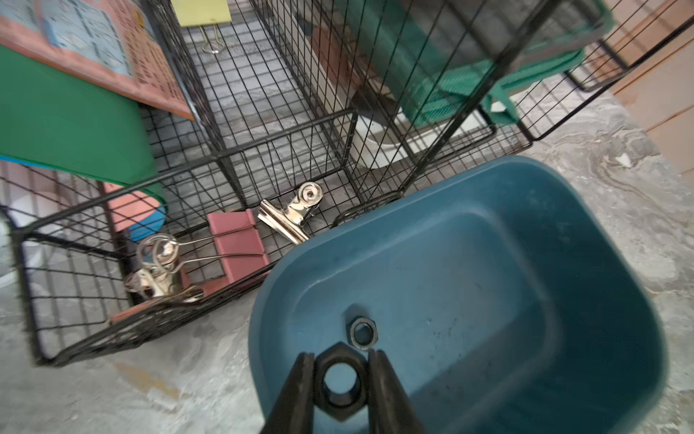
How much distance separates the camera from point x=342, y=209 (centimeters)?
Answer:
21.1 cm
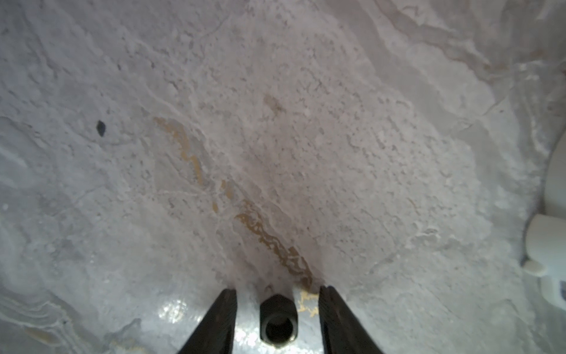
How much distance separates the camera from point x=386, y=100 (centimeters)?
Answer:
9.7 cm
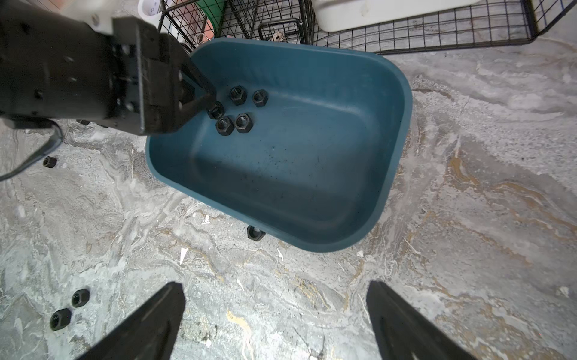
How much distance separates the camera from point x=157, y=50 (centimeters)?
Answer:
13.2 cm
